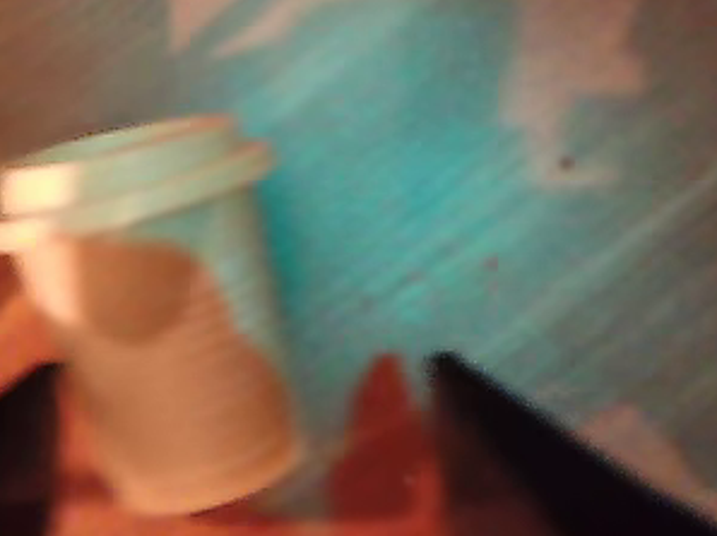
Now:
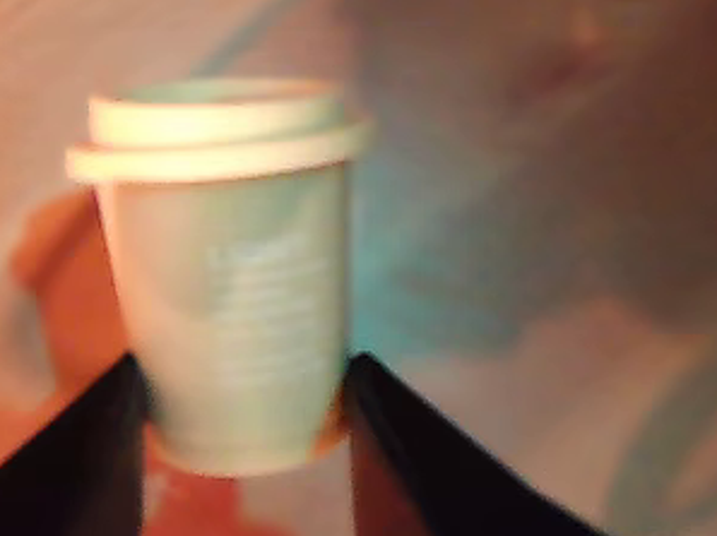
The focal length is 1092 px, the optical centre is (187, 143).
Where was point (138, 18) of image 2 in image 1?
out of view
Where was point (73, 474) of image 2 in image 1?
on the gripper
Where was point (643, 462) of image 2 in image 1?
out of view
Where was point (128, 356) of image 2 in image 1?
on the gripper
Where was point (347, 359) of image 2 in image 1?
on the gripper
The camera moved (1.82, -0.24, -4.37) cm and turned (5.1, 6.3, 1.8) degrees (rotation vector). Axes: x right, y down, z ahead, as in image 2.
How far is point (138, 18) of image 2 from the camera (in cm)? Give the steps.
In image 1: out of view, so can't triangulate
Depth by eye ≈ 20.4 cm
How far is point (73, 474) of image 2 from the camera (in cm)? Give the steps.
In image 1: it moves with the camera, so can't triangulate
Depth by eye ≈ 10.0 cm
